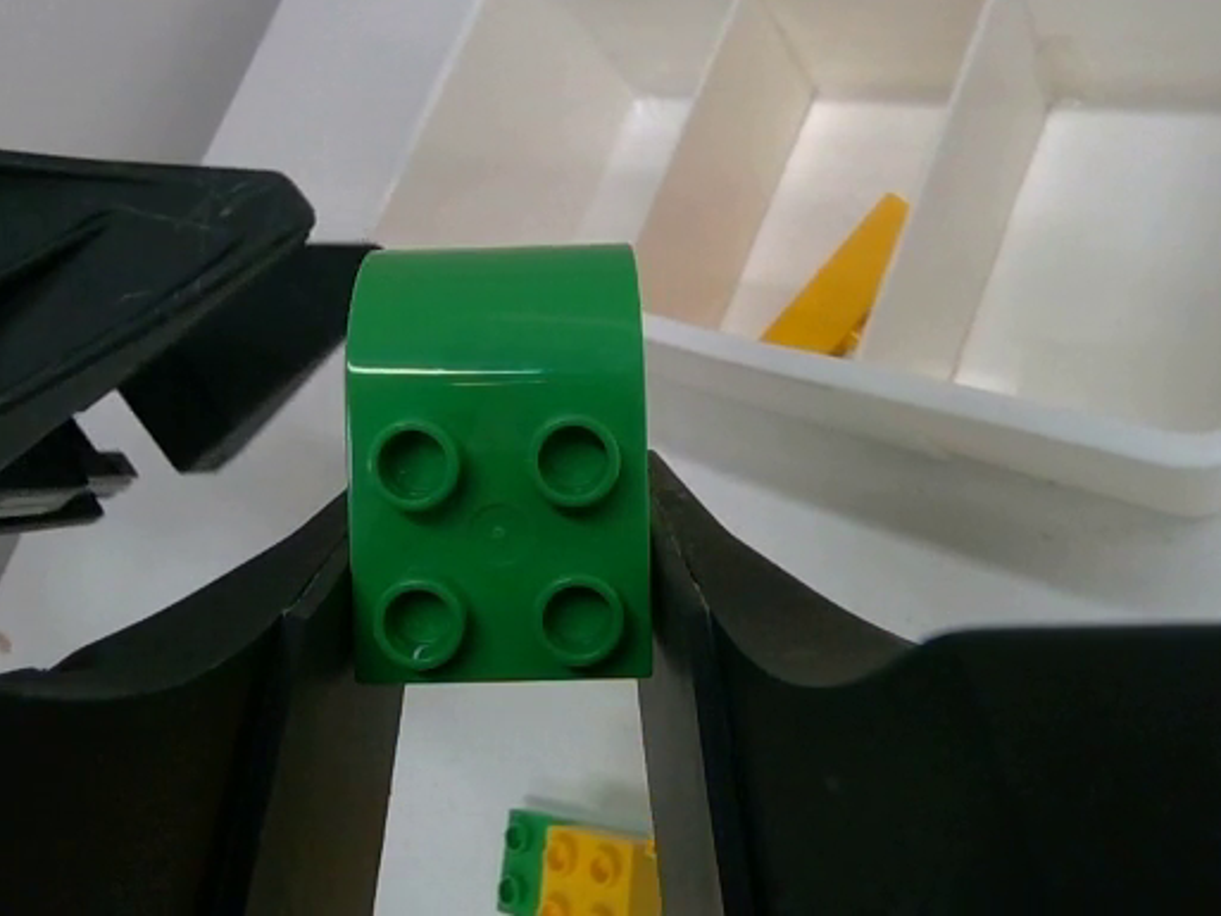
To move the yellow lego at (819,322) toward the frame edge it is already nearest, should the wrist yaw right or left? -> left
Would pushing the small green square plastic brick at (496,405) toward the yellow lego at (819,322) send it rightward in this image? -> yes
